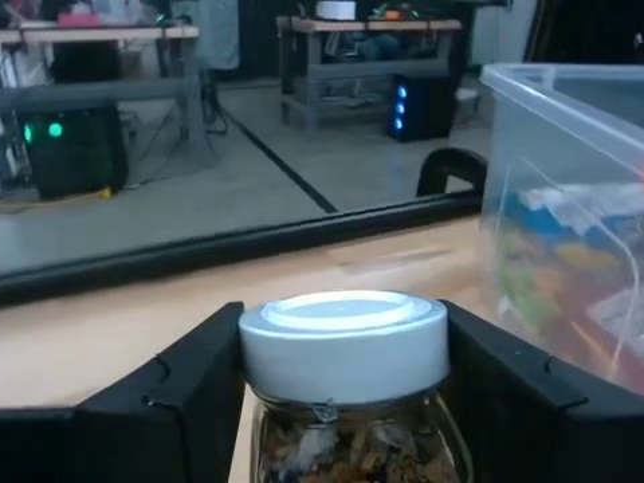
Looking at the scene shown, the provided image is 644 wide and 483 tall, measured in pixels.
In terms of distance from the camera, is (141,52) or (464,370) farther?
(141,52)

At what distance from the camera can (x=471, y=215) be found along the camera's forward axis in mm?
436

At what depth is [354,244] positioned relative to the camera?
14.93 inches

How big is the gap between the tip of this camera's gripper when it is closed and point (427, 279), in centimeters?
24.0

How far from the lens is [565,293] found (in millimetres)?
220

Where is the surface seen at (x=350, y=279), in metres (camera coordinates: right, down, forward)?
(0.022, 0.029, 0.333)

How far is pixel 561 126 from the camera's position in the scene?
7.25 inches

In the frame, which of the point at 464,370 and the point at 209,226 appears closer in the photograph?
the point at 464,370

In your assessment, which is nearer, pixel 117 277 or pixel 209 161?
pixel 117 277

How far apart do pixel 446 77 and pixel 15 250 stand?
3.095 m

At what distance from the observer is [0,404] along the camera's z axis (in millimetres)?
218

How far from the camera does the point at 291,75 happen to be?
3.629m

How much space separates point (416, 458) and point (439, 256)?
0.300 metres

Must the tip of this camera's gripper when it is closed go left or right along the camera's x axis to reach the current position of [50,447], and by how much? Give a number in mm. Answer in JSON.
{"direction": "left", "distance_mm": 27}

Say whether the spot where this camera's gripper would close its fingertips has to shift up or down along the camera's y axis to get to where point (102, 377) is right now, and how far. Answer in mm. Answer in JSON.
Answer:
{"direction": "down", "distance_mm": 56}

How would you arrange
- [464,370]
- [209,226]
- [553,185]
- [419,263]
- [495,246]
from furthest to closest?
1. [209,226]
2. [419,263]
3. [495,246]
4. [553,185]
5. [464,370]

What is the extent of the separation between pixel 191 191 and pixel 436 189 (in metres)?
2.338

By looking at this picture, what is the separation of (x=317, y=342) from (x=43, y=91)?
115.16 inches

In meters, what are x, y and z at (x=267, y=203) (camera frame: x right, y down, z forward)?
(-0.318, -0.221, 2.514)

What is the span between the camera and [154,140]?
3.305 m

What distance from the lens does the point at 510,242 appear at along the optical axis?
278mm

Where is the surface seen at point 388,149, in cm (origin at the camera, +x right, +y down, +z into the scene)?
(51.0, -71.1, 340.3)

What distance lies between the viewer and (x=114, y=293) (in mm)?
305

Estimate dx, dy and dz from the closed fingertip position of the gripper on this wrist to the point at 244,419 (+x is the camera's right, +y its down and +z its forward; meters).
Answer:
(-0.045, 0.070, 0.107)

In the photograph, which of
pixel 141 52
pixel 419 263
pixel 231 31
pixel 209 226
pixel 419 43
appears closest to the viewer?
pixel 419 263

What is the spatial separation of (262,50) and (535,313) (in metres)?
5.084

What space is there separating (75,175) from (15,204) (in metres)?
0.372
